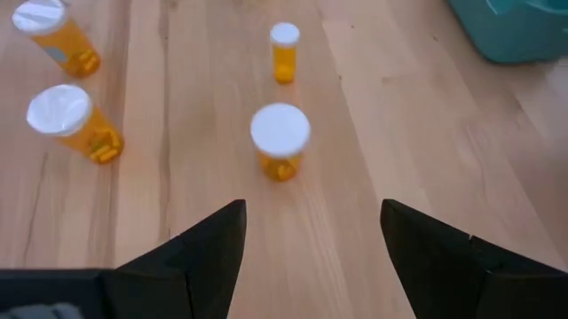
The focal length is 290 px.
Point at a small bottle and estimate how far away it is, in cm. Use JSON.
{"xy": [42, 20], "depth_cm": 26.2}
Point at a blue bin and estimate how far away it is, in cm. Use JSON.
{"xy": [516, 27], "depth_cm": 28.4}
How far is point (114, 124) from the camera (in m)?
0.293
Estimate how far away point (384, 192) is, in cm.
26.7
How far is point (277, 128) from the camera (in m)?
0.218
